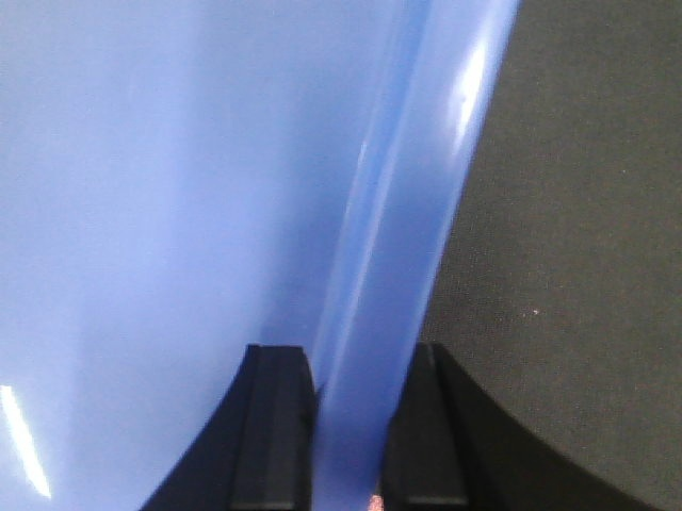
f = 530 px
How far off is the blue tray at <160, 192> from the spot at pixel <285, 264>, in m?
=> 0.041
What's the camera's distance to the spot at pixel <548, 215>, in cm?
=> 36.6
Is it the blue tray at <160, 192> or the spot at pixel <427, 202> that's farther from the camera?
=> blue tray at <160, 192>
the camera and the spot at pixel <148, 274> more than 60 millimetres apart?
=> Yes
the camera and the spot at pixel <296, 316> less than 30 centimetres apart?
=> Yes
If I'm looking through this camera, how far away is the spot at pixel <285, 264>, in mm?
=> 153
